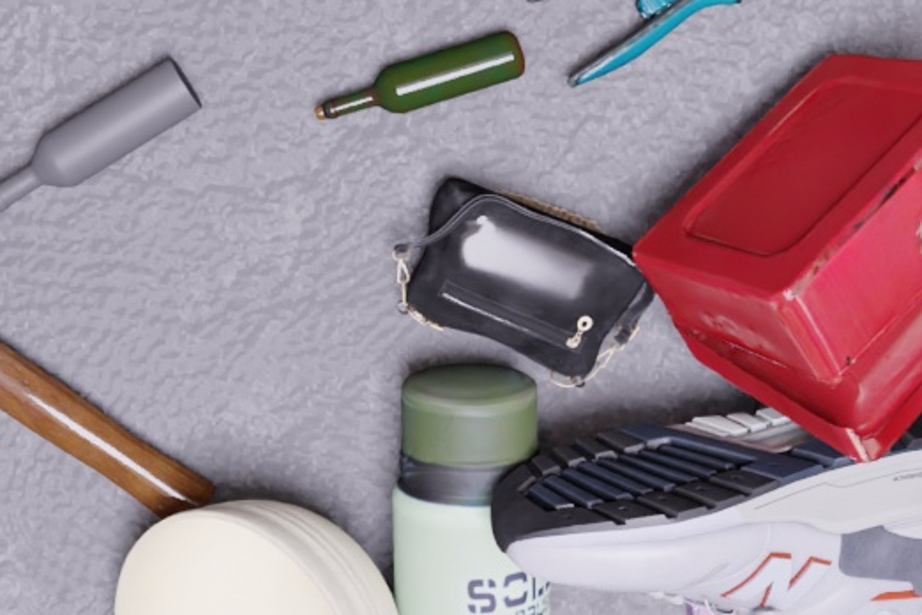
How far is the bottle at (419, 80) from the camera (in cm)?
80.0
